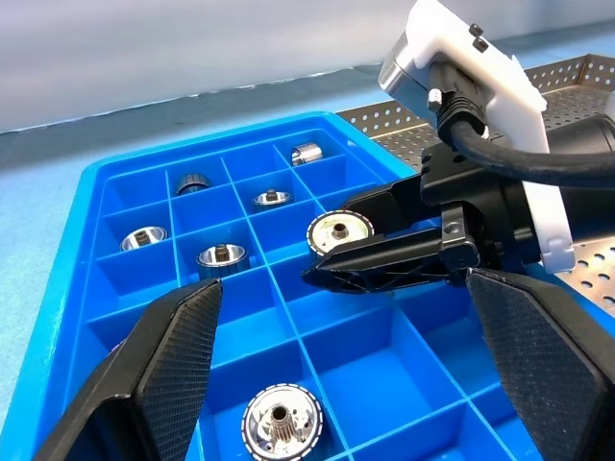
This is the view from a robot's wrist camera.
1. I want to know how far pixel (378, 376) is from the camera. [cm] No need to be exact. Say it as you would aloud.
nineteen centimetres
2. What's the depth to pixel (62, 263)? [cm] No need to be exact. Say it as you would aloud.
twenty-one centimetres
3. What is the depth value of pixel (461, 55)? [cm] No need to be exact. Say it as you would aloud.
thirteen centimetres
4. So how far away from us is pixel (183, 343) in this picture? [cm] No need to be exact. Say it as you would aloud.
eight centimetres
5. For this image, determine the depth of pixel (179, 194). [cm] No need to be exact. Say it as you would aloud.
thirty centimetres
